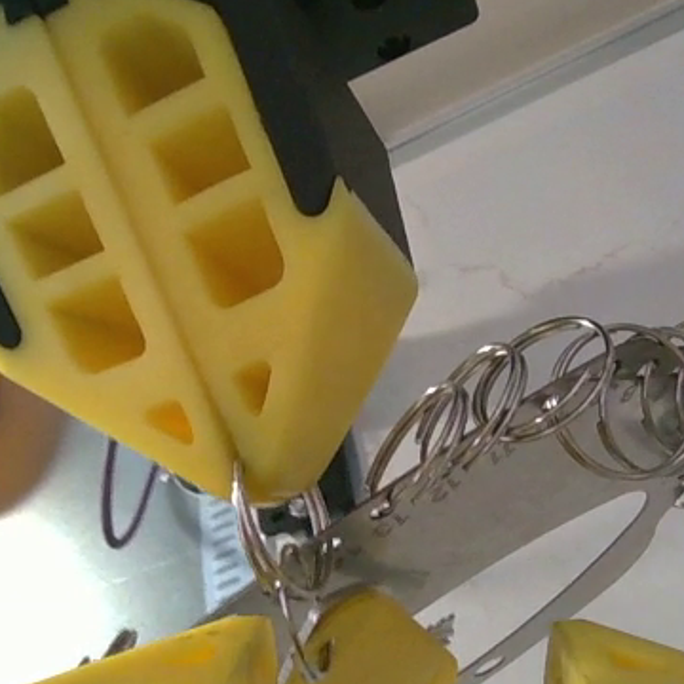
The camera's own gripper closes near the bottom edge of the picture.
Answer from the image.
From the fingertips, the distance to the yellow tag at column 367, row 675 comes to 0.6 inches.
